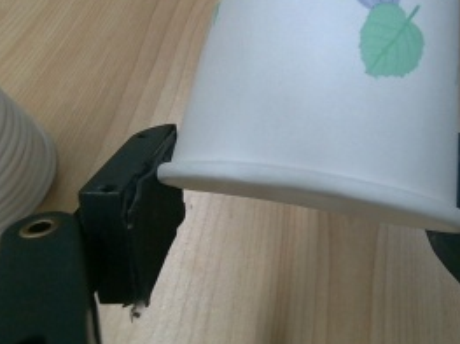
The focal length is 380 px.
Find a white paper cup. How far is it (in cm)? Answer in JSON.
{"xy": [319, 130], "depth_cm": 5.9}
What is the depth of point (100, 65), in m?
0.229
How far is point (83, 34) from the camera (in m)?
0.243
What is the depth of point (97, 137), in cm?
20.4
